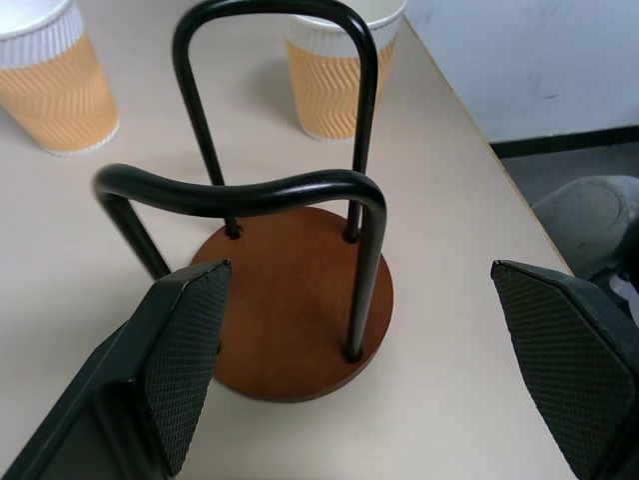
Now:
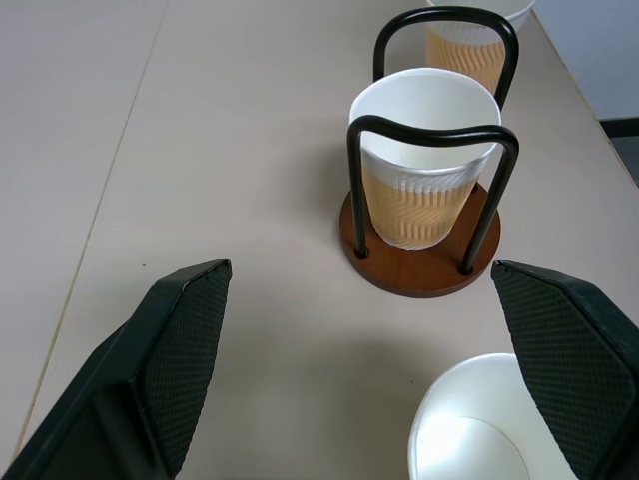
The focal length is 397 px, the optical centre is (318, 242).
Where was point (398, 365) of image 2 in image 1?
out of view
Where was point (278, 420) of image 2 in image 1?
out of view
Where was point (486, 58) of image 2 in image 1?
[356, 74]
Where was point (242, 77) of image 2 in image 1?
hidden
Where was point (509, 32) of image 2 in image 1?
[361, 31]
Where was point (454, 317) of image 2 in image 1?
[343, 425]
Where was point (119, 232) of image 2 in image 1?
out of view
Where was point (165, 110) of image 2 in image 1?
out of view
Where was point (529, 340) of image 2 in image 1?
on the gripper
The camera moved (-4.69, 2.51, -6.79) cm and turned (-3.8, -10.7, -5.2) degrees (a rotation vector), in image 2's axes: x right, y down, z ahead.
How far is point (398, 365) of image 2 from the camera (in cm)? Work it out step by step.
Same point in image 1: out of view, so can't triangulate
Depth by eye ≈ 23.0 cm
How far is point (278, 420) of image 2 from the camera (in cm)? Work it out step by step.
Same point in image 1: out of view, so can't triangulate
Depth by eye ≈ 21.8 cm
